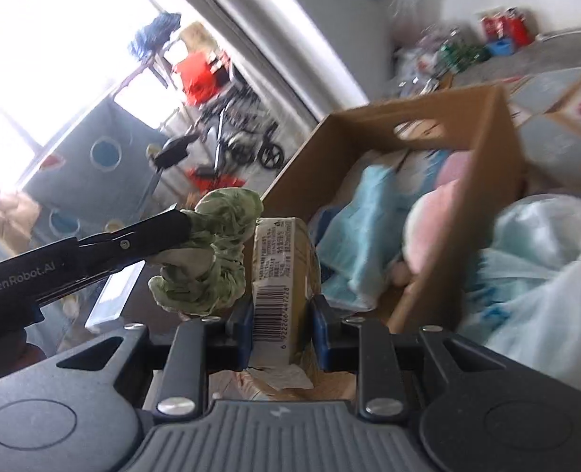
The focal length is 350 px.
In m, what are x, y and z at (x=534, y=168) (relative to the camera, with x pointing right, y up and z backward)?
(0.313, 0.082, -0.370)

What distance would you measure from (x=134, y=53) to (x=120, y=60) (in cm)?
54.9

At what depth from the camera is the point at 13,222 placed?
1423mm

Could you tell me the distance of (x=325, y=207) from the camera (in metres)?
0.531

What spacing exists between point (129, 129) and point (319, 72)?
140.5 cm

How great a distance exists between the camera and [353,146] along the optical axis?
0.566 meters

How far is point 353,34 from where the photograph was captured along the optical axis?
153.6 cm

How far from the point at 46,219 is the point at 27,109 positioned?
87.0 cm

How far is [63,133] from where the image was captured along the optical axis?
6.731 feet

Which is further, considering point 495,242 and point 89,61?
point 89,61

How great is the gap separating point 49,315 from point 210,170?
4.935 feet

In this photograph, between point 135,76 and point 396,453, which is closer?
point 396,453

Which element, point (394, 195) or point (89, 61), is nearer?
point (394, 195)

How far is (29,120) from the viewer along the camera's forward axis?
196.3 centimetres

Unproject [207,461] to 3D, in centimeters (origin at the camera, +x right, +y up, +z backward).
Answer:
(-1.3, -3.6, -4.7)

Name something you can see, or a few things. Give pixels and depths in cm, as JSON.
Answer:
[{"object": "cardboard box", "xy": [493, 159], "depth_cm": 31.0}, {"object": "green crumpled cloth", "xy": [212, 254], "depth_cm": 18.7}, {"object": "barcoded soft packet", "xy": [280, 282], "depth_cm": 11.7}]

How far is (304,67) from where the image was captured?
1.613 meters

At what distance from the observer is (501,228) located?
24.0cm
